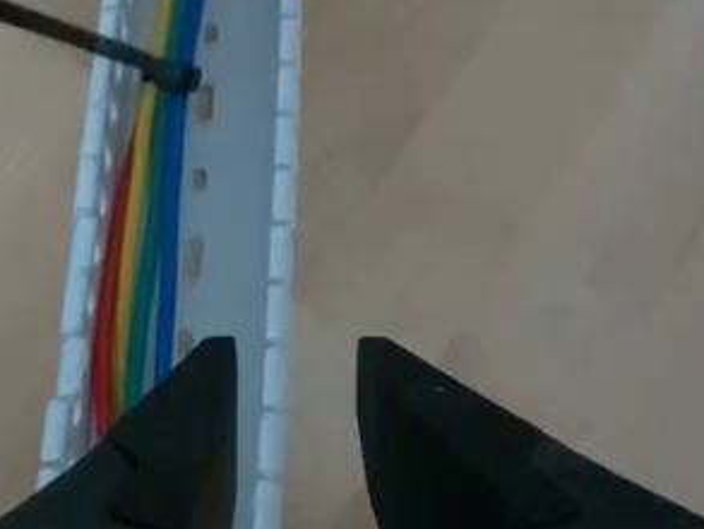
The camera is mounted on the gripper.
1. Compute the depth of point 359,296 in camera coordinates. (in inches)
around 8.6 in
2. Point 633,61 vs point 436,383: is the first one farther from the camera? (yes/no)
yes
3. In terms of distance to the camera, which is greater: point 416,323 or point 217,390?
point 416,323
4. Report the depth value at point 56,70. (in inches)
around 9.1 in
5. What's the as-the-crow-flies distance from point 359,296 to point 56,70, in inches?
around 4.6 in
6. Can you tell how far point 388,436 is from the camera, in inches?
around 3.7 in
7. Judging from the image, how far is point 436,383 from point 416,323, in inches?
around 5.0 in
